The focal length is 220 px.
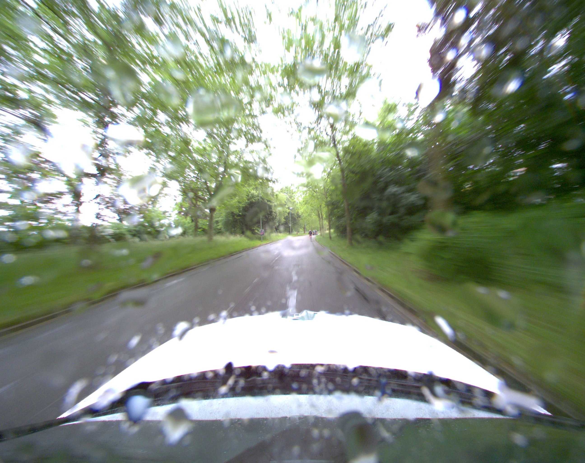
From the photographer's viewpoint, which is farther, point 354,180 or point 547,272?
point 354,180

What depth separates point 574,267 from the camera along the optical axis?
13.5ft

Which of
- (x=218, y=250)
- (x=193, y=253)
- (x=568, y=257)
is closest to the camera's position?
(x=568, y=257)

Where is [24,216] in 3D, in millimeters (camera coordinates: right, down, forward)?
(-24349, -1205, 19617)

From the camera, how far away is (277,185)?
19.5 m

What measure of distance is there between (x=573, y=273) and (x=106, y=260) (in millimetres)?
14246

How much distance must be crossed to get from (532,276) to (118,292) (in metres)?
9.75

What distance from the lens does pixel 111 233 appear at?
26150 millimetres

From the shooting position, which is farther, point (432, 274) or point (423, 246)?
point (432, 274)

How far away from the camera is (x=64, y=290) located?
6.05 m

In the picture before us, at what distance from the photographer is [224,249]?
17909mm

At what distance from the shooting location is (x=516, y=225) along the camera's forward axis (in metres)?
6.45

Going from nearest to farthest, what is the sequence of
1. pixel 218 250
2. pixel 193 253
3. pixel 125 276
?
1. pixel 125 276
2. pixel 193 253
3. pixel 218 250

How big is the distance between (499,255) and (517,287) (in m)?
1.22

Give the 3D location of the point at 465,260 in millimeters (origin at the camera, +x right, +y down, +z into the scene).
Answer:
(3898, 684, 5039)

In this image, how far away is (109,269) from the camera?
8.79 meters

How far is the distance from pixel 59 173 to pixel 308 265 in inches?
857

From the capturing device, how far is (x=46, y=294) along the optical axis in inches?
217

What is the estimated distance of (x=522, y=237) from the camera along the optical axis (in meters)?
5.80

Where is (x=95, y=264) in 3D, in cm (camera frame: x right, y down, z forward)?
(-789, 132, 859)

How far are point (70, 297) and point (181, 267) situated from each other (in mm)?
4364

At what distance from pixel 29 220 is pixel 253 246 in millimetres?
20255
